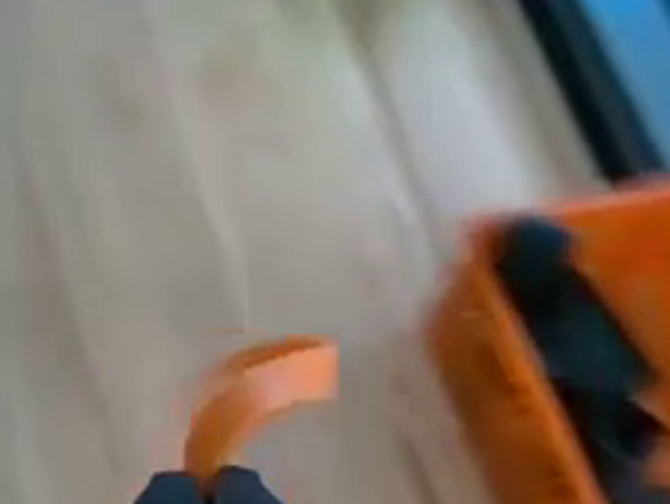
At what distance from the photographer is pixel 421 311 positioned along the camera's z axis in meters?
0.39

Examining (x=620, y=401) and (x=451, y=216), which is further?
(x=451, y=216)

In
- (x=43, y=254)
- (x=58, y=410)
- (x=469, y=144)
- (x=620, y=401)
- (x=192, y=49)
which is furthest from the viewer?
(x=469, y=144)

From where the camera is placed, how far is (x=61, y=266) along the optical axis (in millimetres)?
330

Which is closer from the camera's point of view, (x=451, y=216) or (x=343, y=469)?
(x=343, y=469)

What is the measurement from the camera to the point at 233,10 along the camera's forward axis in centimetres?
42.4

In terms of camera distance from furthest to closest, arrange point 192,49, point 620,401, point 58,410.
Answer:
point 192,49
point 620,401
point 58,410

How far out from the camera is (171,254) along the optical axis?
0.35m

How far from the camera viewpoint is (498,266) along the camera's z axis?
0.33 meters

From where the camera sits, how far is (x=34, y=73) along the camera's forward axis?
0.37m

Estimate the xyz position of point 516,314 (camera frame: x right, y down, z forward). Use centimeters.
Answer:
(6.0, 2.2, 35.3)

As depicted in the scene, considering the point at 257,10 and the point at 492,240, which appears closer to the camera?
the point at 492,240

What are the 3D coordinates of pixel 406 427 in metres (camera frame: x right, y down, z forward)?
(0.024, 0.064, 0.358)

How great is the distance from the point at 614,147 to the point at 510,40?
0.07 metres

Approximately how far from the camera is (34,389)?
0.30 metres

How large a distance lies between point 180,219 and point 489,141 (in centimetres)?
15.2

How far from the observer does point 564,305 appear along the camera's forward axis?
0.37 metres

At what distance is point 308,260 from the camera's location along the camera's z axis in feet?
1.23

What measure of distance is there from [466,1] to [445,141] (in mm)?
86

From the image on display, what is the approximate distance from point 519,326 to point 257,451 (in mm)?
101

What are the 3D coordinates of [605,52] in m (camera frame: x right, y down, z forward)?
(0.115, -0.086, 0.474)

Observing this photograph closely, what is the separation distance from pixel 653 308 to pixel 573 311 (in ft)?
0.18

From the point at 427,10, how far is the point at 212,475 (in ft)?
1.30
